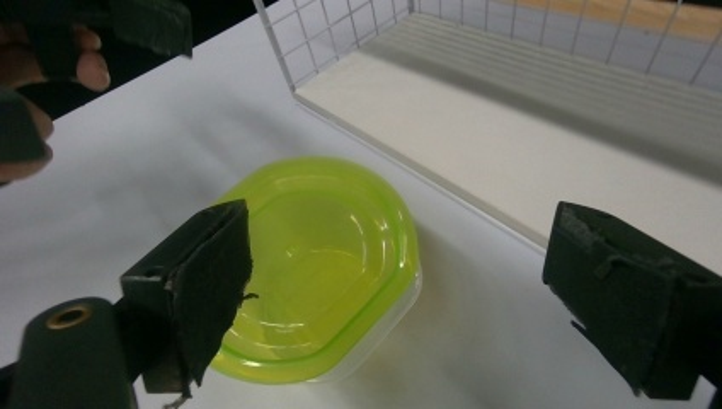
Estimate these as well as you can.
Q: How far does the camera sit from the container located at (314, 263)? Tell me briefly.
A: From the lens, the container located at (314, 263) is about 21 centimeters away.
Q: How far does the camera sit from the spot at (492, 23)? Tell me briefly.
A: From the lens, the spot at (492, 23) is about 33 centimeters away.
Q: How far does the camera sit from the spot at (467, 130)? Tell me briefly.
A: From the lens, the spot at (467, 130) is about 25 centimeters away.
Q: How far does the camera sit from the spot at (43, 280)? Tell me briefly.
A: From the lens, the spot at (43, 280) is about 25 centimeters away.
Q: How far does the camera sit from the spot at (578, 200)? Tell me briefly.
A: From the lens, the spot at (578, 200) is about 20 centimeters away.
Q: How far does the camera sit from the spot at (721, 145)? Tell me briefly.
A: From the lens, the spot at (721, 145) is about 20 centimeters away.
